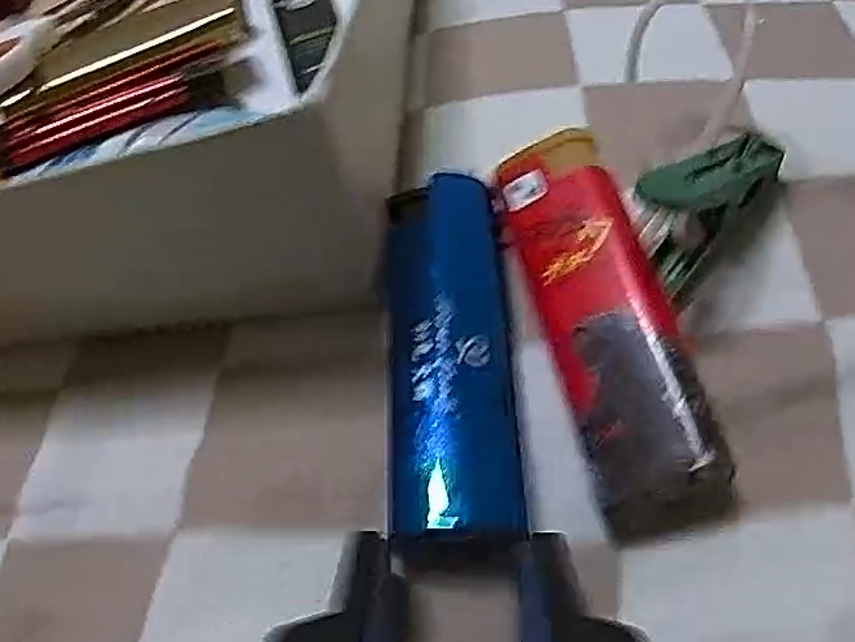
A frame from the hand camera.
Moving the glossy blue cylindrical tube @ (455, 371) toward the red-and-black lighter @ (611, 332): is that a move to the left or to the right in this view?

right

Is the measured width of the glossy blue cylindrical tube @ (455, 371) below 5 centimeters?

Yes.

